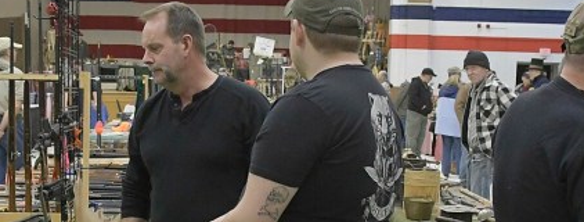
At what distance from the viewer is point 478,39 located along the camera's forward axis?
15.1 metres

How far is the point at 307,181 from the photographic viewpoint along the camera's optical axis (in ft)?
7.28

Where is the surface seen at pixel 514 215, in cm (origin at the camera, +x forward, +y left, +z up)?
(218, -55, -26)

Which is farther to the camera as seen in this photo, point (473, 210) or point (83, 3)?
point (83, 3)

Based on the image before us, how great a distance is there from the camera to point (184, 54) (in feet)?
9.75

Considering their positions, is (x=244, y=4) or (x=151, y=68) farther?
(x=244, y=4)

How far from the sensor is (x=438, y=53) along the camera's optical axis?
48.9 feet

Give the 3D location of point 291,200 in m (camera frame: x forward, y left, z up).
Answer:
(2.23, 0.00, -0.22)

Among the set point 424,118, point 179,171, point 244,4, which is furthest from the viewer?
point 244,4

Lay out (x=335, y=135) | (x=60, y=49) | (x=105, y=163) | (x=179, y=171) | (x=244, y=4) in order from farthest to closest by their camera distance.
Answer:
(x=244, y=4) > (x=105, y=163) > (x=60, y=49) > (x=179, y=171) > (x=335, y=135)

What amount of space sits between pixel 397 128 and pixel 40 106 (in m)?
2.66

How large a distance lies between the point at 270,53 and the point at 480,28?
319 inches

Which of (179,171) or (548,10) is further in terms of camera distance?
(548,10)

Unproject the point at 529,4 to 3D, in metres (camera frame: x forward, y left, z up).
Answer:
(15.25, -4.06, 1.80)

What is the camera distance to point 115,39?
18.8m

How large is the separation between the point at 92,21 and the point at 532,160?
17.3m

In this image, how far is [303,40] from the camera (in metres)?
2.33

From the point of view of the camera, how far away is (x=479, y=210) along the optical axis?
559 centimetres

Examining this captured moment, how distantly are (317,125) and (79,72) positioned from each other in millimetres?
2910

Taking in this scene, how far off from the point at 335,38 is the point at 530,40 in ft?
44.6

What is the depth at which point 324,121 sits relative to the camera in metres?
2.18

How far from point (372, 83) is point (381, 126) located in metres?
0.12

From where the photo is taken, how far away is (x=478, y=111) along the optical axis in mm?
7986
